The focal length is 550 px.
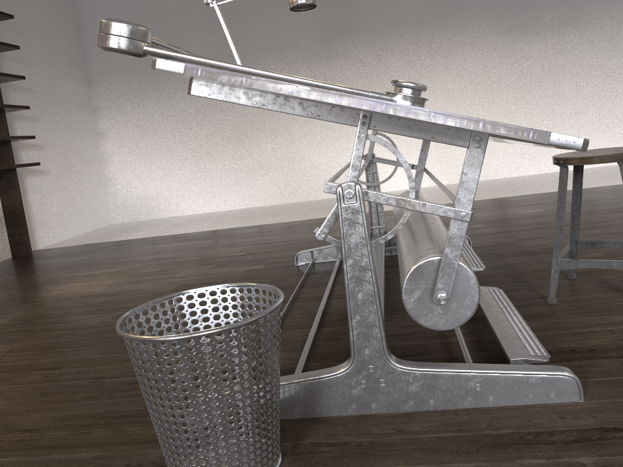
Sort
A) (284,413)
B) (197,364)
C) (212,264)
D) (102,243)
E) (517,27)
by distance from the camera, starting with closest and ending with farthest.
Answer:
(197,364) → (284,413) → (212,264) → (102,243) → (517,27)

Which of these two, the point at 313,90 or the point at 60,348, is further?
the point at 60,348

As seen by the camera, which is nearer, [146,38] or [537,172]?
[146,38]

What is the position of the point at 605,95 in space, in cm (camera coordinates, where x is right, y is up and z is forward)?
(315, 148, 581)

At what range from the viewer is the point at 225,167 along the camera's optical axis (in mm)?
6511

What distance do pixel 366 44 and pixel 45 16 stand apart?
349cm

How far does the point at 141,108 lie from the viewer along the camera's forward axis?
6.51 metres

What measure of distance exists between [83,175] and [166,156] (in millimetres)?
949

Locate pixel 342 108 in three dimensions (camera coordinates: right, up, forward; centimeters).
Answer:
(8, 31, 133)

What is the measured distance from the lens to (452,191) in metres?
5.53

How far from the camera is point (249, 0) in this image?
6113mm

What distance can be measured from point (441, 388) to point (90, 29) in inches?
255

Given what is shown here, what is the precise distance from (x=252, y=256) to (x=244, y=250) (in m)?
0.27

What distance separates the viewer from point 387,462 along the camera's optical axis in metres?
1.19

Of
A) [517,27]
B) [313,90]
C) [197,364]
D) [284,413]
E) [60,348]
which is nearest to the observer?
[197,364]

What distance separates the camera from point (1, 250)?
193 inches

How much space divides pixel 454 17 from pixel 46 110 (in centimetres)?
446

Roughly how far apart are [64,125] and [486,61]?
184 inches

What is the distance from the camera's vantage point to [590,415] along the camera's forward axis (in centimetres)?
126

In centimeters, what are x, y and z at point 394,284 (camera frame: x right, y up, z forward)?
(38, -23, 251)

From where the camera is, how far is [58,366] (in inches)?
80.5

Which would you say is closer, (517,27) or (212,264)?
(212,264)

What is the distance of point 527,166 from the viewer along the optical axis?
606 cm
